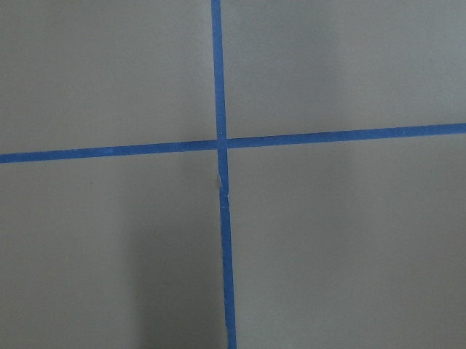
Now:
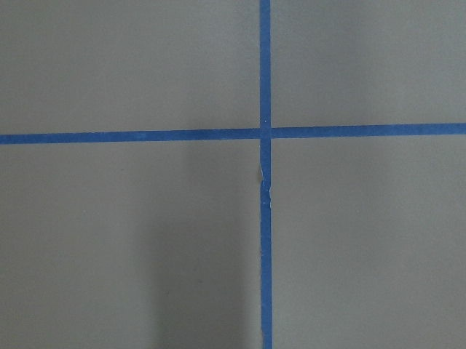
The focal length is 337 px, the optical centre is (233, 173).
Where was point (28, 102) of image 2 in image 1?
[2, 124]
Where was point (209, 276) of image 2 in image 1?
[175, 278]
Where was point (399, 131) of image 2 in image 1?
[339, 137]
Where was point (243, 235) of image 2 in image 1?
[205, 238]
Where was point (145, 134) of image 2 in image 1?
[112, 149]
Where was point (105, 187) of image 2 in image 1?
[75, 200]
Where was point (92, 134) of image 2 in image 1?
[63, 151]
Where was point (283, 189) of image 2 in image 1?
[240, 194]
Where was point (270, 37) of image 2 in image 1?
[222, 58]
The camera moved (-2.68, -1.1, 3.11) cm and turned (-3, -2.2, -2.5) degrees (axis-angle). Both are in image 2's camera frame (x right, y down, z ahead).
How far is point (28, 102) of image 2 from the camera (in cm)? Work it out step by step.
In image 1: (2, 124)
Lens distortion: small
With the camera's turn undone = (2, 124) rotated by (3, 2.2, 2.5) degrees = (21, 98)
Disparity in x = 21 - 28 = -7 px, too small to triangulate
Depth by eye ≈ 34.2 cm
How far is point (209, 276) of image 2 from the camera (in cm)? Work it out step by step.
In image 1: (175, 278)
Lens distortion: small
With the camera's turn undone = (175, 278) rotated by (3, 2.2, 2.5) degrees = (185, 256)
Disparity in x = 185 - 209 = -24 px
Pixels from centre = 185 - 233 = -48 px
Depth = (focal length × move right - pixels from centre × move ahead) / disparity = (337 × (-2.68) - (-48) × 3.11) / (-24) = (-903.16 - (-149.28)) / (-24) = -753.88 / (-24) = 31.4 cm
